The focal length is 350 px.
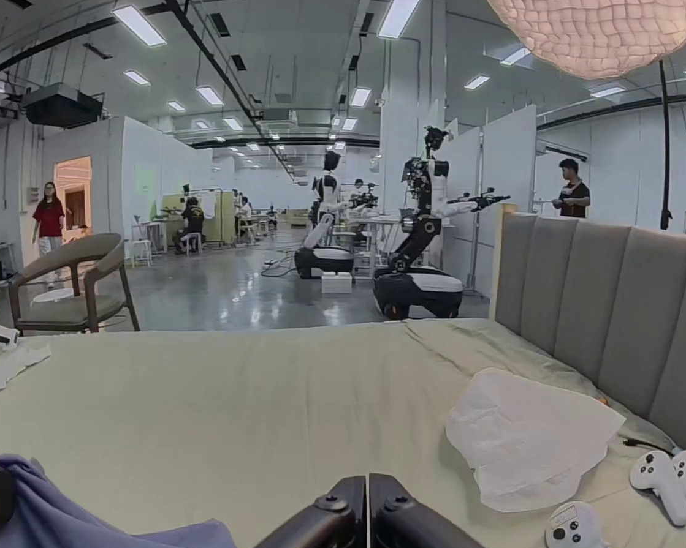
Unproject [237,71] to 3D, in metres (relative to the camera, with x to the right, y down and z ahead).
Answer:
(-2.515, -4.803, 7.223)

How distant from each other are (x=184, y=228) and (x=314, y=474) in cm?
713.0

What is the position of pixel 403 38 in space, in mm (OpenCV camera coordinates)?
(969, -4294, 5389)

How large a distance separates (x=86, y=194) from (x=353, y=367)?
776.2 cm

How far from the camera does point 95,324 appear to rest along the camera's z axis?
3.999ft

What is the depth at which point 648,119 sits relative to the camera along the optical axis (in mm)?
4769

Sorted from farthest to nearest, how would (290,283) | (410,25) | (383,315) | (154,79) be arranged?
(154,79) > (410,25) > (290,283) > (383,315)

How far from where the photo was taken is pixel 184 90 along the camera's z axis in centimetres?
675.3

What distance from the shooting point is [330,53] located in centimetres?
665.5

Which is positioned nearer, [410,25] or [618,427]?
[618,427]

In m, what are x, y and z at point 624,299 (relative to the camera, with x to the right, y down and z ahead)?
(0.543, 0.028, 0.529)

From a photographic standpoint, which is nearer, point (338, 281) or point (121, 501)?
point (121, 501)

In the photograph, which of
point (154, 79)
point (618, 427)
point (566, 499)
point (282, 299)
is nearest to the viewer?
point (566, 499)

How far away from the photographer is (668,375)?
0.403 m

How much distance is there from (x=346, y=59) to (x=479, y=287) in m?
5.681

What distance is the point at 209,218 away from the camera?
274.84 inches

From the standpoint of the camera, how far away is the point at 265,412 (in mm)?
555

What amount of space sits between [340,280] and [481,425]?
309.3 cm

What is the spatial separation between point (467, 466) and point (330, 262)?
11.905 feet

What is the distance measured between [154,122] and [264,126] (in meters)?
2.639

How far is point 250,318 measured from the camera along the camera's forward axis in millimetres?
2779

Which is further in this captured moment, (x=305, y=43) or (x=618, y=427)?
(x=305, y=43)

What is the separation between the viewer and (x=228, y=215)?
7081 millimetres
